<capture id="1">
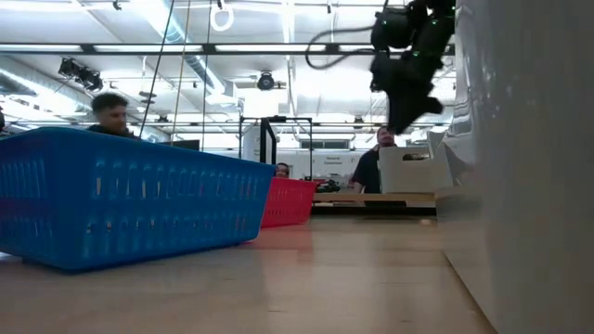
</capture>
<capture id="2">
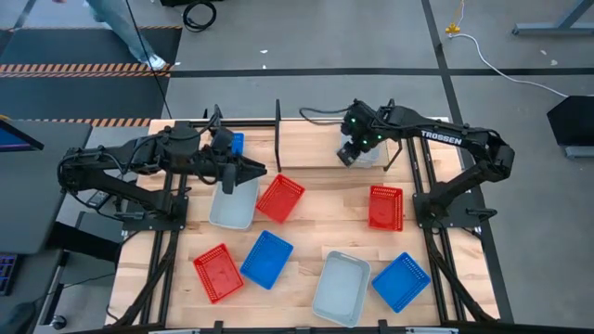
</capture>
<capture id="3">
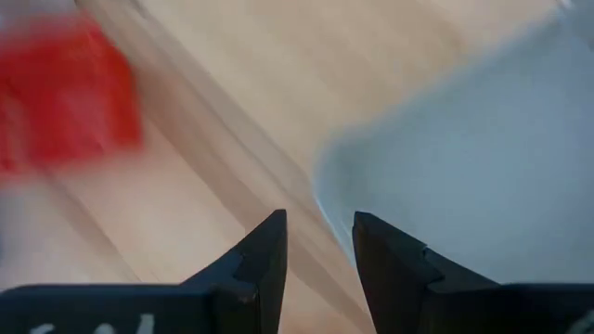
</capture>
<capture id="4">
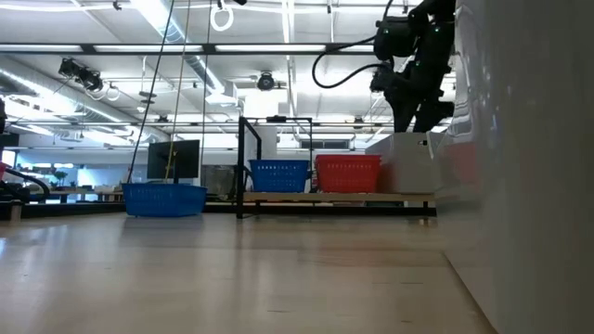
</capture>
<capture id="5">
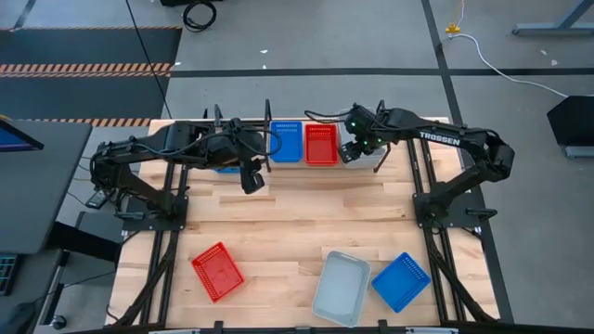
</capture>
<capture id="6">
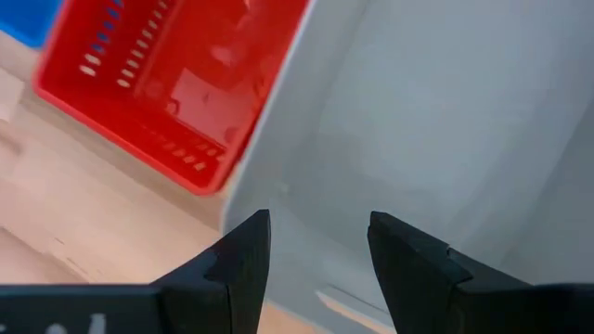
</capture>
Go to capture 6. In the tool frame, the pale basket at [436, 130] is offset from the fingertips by 0.083 m to the right, 0.010 m up and 0.099 m forward.
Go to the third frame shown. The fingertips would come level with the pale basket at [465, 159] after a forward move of 0.107 m.
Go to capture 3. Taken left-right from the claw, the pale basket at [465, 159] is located 0.112 m to the right.
